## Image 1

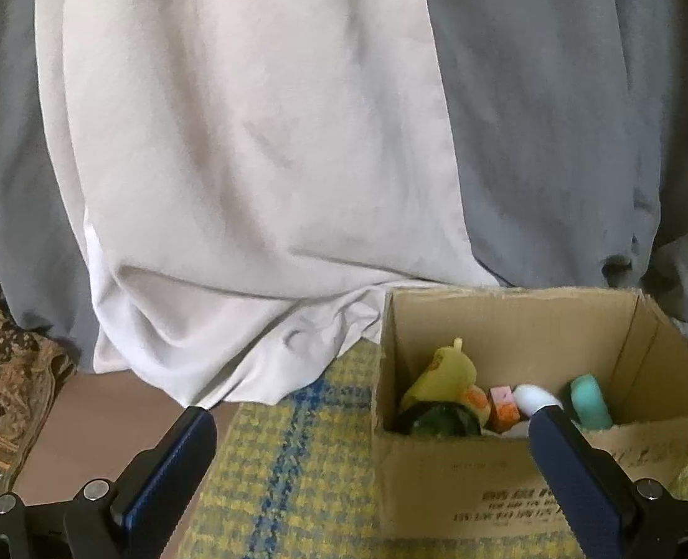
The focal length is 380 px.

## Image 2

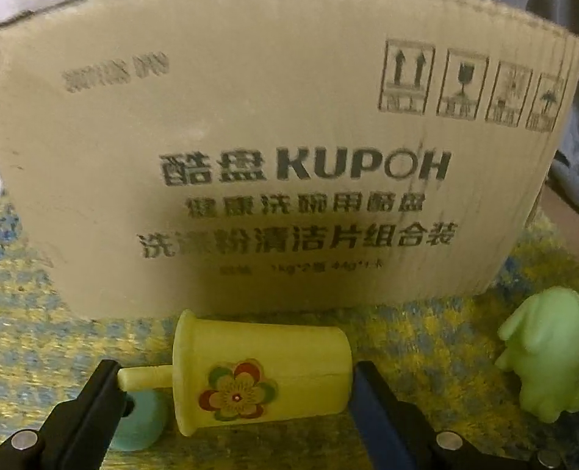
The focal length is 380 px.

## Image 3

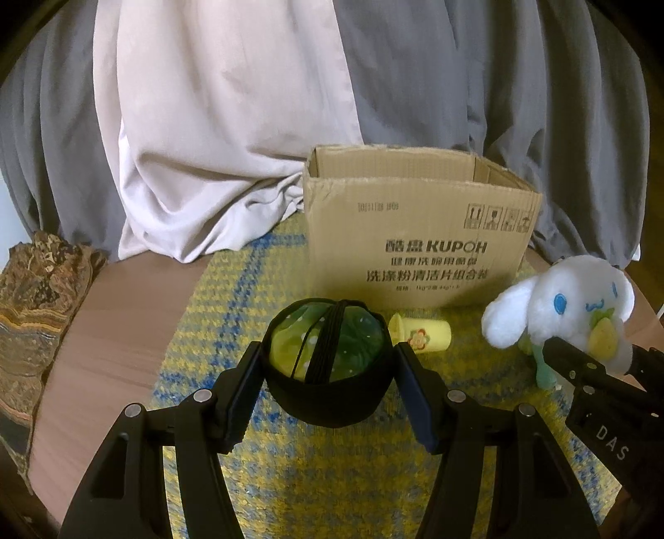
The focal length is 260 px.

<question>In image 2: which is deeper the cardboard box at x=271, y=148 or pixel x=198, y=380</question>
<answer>cardboard box at x=271, y=148</answer>
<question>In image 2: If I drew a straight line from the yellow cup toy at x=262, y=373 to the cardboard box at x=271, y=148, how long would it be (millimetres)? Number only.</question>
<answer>71</answer>
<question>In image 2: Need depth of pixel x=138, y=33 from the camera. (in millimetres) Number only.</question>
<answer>89</answer>
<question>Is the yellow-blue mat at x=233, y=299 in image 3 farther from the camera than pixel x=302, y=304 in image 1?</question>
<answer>no</answer>
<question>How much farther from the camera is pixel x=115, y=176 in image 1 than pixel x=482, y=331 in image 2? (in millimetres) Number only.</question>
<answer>90</answer>
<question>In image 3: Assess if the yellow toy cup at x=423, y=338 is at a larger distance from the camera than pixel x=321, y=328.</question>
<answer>yes</answer>
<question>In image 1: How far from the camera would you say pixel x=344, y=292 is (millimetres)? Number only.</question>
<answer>454</answer>
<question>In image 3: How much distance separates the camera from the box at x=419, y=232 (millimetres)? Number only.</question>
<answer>208</answer>
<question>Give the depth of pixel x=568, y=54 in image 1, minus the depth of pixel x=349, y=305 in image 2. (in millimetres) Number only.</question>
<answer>52</answer>
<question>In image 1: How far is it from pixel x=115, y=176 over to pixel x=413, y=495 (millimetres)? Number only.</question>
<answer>330</answer>
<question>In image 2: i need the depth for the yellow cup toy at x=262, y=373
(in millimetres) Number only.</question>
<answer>105</answer>
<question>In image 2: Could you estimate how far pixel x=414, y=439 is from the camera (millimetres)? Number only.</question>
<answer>74</answer>
